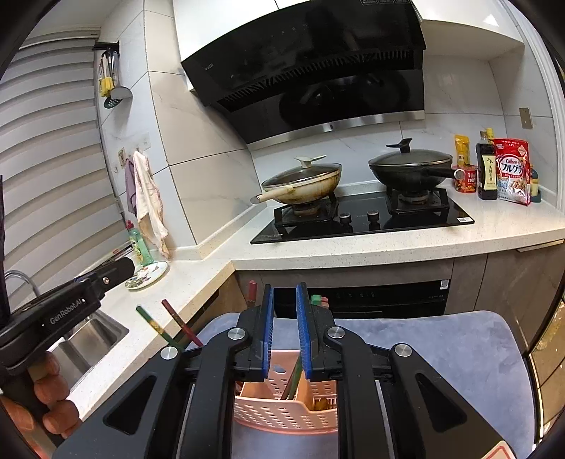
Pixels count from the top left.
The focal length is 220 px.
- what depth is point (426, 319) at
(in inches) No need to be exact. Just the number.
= 14
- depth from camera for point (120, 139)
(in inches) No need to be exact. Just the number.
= 27
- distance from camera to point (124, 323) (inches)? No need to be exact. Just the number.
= 18
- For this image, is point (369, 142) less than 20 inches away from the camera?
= No.
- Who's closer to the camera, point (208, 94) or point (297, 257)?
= point (297, 257)
